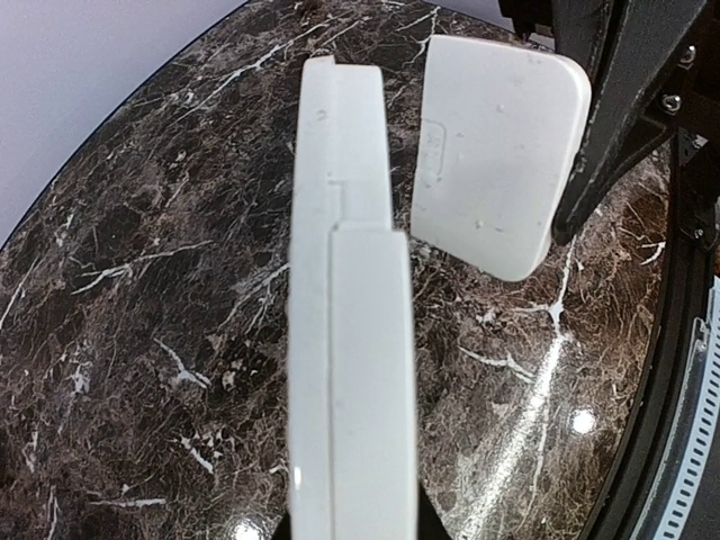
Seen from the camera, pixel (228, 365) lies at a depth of 30.5 cm.
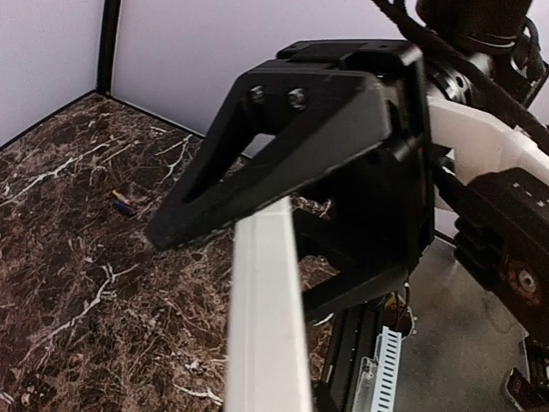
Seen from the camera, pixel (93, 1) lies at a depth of 61.8 cm.
